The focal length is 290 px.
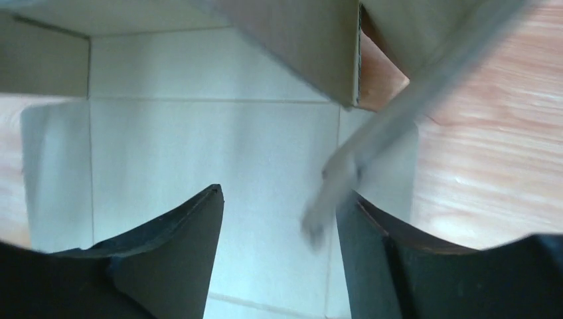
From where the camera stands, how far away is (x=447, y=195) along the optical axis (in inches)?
8.17

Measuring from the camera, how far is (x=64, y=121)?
29.9cm

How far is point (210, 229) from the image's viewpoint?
12.4cm

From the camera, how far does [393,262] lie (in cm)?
7.1

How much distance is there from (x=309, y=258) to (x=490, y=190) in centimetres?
14.4

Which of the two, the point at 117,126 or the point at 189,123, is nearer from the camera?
the point at 189,123

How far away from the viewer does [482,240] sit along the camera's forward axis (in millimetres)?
204

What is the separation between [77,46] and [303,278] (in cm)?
30.2

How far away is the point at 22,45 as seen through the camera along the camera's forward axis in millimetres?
235

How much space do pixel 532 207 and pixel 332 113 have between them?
0.499 feet

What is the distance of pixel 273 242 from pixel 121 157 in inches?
6.78

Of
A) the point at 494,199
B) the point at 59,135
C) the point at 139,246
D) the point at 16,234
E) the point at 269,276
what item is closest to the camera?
the point at 139,246

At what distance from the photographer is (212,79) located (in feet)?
0.816

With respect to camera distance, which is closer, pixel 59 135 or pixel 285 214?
pixel 285 214

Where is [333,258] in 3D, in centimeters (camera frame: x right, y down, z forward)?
(4.5, 8.3, 23.4)

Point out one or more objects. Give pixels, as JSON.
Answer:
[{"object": "smeared cable", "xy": [372, 139]}]

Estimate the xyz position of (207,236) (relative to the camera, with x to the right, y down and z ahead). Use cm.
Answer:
(-3.0, 3.3, 11.9)

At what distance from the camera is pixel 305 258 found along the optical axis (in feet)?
0.790
